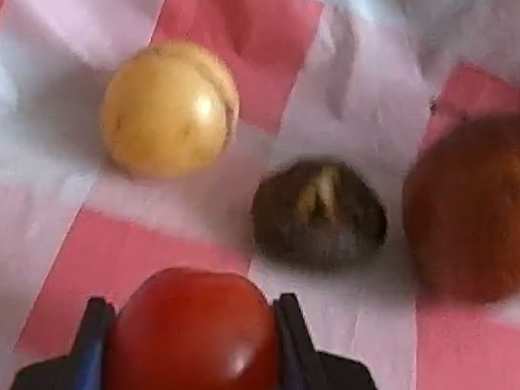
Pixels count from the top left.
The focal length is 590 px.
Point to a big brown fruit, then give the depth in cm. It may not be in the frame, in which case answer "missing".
<495, 205>, 15.1 cm
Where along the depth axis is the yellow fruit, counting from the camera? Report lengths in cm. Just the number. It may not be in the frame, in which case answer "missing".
17.6
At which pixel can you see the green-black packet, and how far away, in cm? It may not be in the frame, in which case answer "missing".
missing
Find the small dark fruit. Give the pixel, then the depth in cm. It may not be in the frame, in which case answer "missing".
<319, 212>, 17.3 cm
